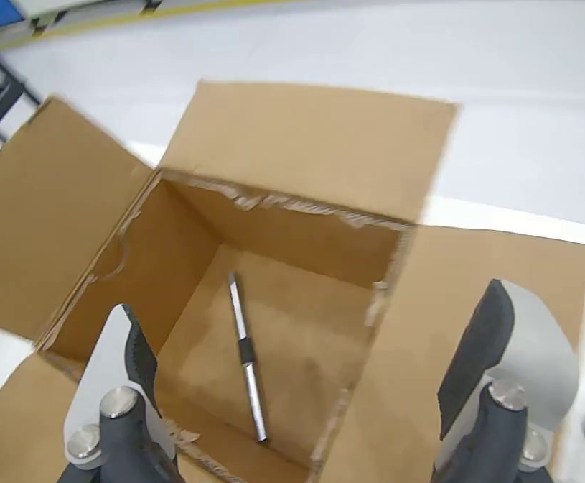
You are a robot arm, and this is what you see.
What depth does the camera see the open brown cardboard box @ 316,141 at?
Answer: 0.345m.
Where along the depth axis is the surface at 256,11, counting from the camera?
Answer: 2.157m.
How far is the surface at 564,292 from me, looking through this camera?
Answer: 0.220m.
